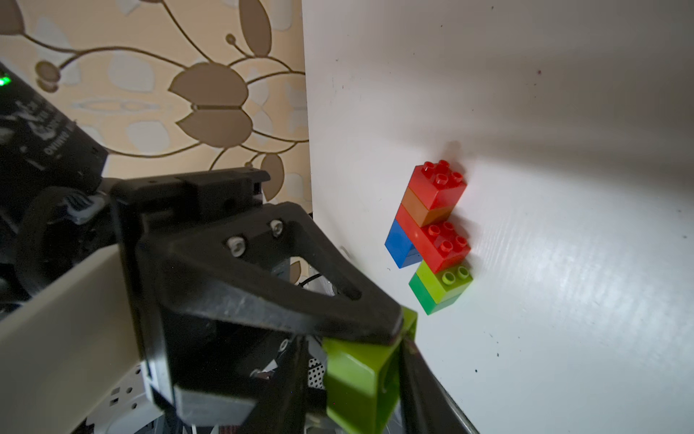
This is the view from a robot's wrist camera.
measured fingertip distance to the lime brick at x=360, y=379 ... 13mm
